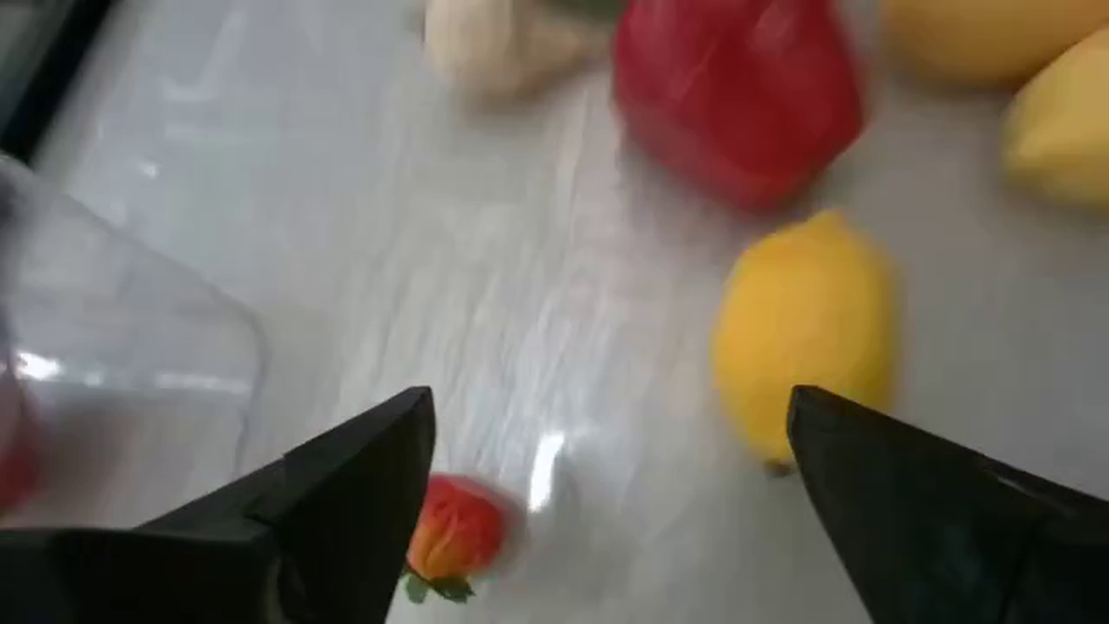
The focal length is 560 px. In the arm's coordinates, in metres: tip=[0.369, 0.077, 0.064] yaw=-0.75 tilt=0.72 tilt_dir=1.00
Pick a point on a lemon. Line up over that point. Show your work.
Lemon: at (806, 331)
Where the gripper would land: (629, 455)
Offset right in the picture ≈ 0.045 m
Offset up in the picture ≈ 0.023 m
Picture right, in the arm's axes = (cos(yaw), sin(yaw)) = (cos(-0.75), sin(-0.75)) = (0.732, -0.682)
Picture up, in the arm's axes = (-sin(yaw), cos(yaw)) = (0.682, 0.732)
Move = offset right × picture right + offset up × picture up = 0.045 × (0.732, -0.682) + 0.023 × (0.682, 0.732) = (0.049, -0.014) m
Goal = tip + move = (0.369, 0.077) + (0.049, -0.014) = (0.418, 0.063) m
Distance to move = √(0.049² + (-0.014)²) = 0.051 m
Lined up to begin with (within 0.02 m)? 0.051 ≥ 0.02, so no
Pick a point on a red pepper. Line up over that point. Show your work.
Red pepper: at (733, 71)
Where the gripper would land: (629, 455)
Offset right in the picture ≈ 0.035 m
Offset up in the picture ≈ 0.093 m
Picture right, in the arm's axes = (cos(yaw), sin(yaw)) = (cos(-0.75), sin(-0.75)) = (0.732, -0.682)
Picture up, in the arm's axes = (-sin(yaw), cos(yaw)) = (0.682, 0.732)
Move = offset right × picture right + offset up × picture up = 0.035 × (0.732, -0.682) + 0.093 × (0.682, 0.732) = (0.089, 0.044) m
Goal = tip + move = (0.369, 0.077) + (0.089, 0.044) = (0.458, 0.121) m
Distance to move = √(0.089² + 0.044²) = 0.099 m
Lined up to begin with (within 0.02 m)? 0.099 ≥ 0.02, so no
